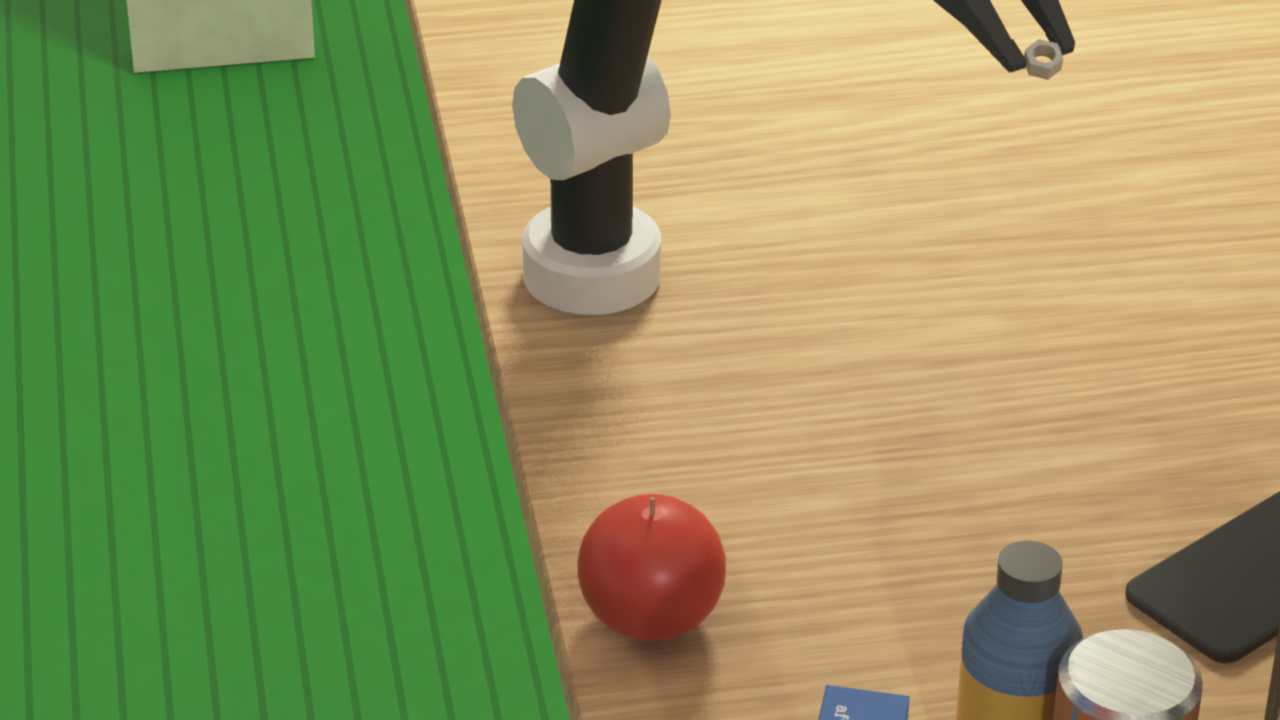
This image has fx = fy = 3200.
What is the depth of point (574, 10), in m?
1.794
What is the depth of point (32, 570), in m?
2.825
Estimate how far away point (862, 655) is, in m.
1.661
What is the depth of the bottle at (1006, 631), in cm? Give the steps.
True size ≈ 5.6 cm
Opposite edges: (963, 627), (1082, 638)
Size in the image = sqrt((1082 - 963)^2 + (638 - 627)^2) = 120 px
Depth = focal length * true size / size in the image = 3200 * 5.6 / 120 = 149.3 cm
